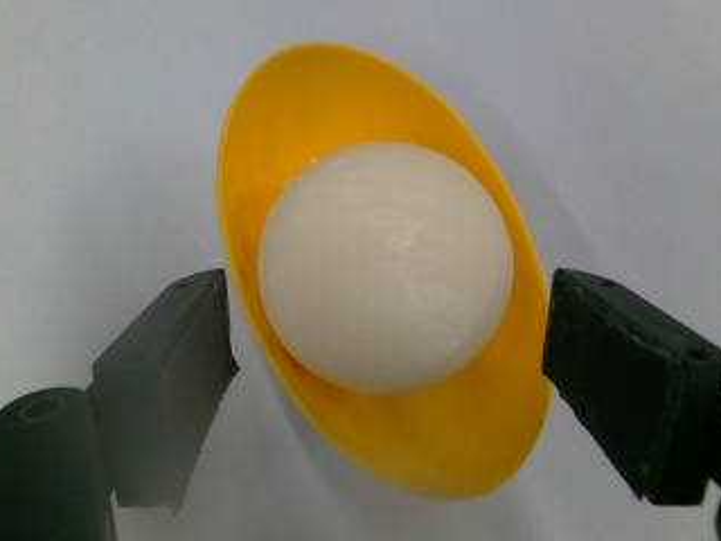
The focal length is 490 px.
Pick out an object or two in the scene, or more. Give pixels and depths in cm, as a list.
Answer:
- white ball [386,276]: 11.8 cm
- yellow cup [433,451]: 12.8 cm

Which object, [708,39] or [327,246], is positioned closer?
[327,246]

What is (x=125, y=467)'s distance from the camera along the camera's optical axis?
0.067 m

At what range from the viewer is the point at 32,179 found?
0.191 metres

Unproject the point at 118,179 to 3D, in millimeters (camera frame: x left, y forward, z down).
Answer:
(96, 190, -36)

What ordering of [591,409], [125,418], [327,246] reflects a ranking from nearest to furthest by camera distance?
1. [125,418]
2. [591,409]
3. [327,246]

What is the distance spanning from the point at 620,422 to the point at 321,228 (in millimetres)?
75

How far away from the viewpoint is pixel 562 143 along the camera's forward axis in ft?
0.630

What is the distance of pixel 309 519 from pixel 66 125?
180 mm

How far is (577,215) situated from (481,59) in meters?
0.073

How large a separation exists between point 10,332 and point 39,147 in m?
0.074

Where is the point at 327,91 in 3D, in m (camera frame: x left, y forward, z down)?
(0.010, 0.144, -0.053)

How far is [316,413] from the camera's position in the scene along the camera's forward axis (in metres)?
0.125

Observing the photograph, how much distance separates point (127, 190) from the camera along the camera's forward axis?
19.0 centimetres

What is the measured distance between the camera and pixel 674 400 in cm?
6.8

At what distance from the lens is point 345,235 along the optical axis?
0.393 ft

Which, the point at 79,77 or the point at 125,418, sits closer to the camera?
the point at 125,418

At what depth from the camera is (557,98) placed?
0.195 meters
